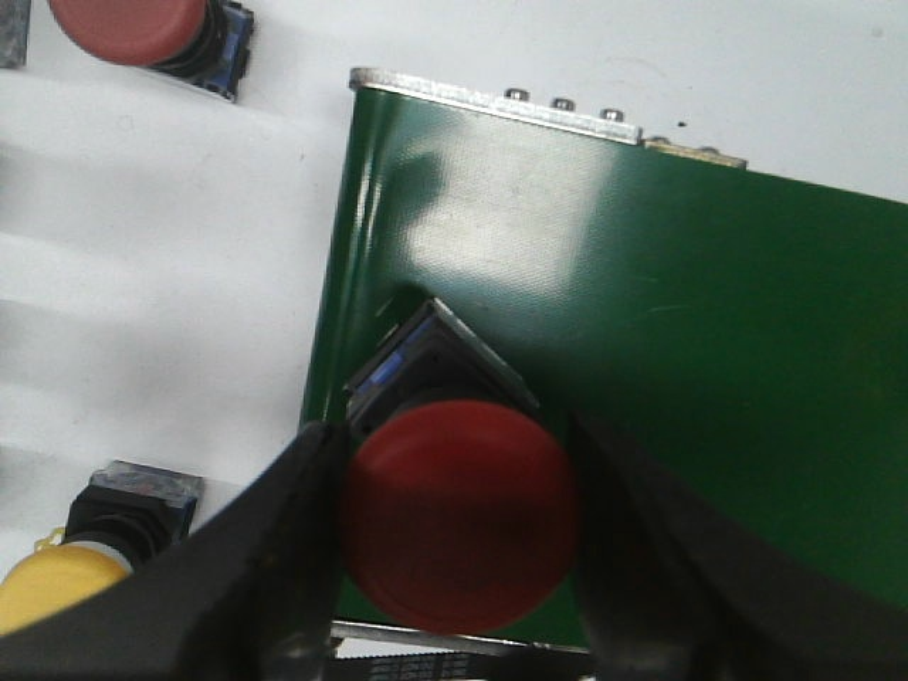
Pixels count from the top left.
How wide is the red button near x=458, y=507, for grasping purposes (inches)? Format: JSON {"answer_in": 1.5}
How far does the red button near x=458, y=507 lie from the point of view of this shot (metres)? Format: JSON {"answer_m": 0.106}
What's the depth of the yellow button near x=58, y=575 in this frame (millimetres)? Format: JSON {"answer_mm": 189}
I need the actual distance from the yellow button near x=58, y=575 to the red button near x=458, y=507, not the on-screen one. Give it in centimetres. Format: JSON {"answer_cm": 14.2}
